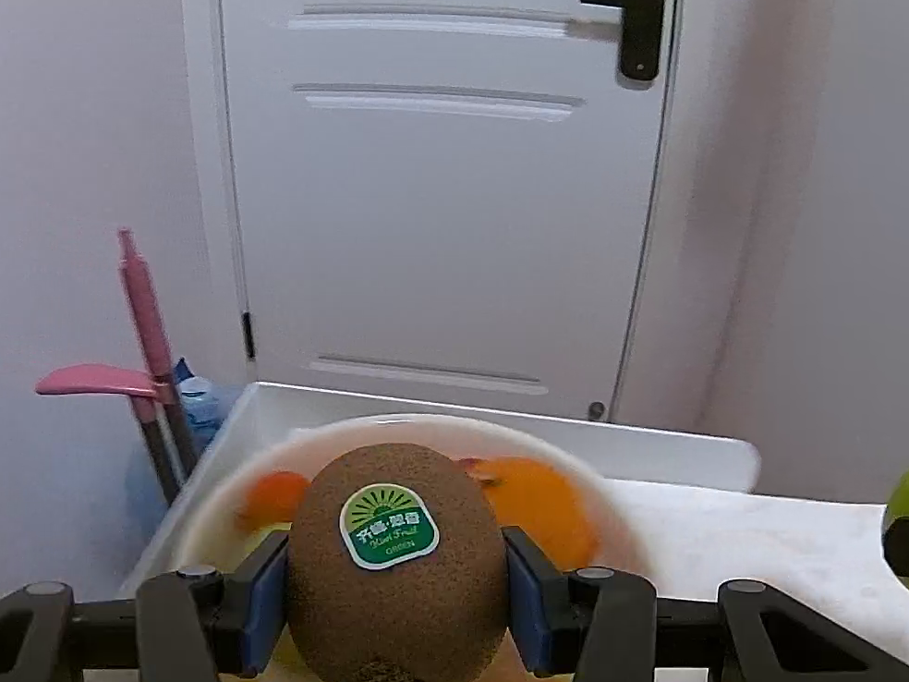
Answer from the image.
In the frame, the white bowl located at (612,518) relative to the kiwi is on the right.
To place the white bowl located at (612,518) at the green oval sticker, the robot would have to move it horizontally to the left in the image.
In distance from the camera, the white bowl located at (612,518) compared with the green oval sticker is farther.
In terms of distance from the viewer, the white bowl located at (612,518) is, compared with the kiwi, farther.
